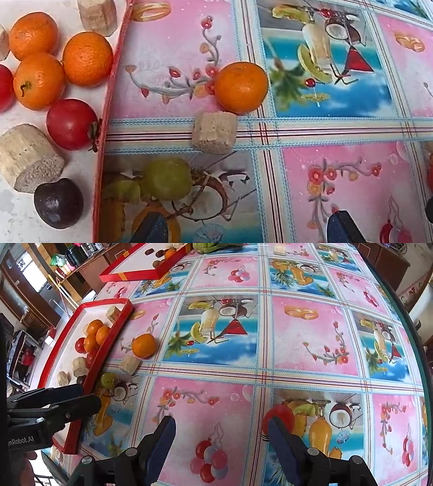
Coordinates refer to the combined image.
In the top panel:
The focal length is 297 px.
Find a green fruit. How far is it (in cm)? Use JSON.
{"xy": [167, 178], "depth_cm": 15.6}
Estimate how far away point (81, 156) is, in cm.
16.0
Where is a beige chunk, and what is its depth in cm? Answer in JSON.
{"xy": [214, 130], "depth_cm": 17.1}
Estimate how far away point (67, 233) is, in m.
0.143
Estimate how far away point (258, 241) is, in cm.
17.8
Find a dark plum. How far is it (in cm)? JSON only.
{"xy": [57, 202], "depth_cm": 12.9}
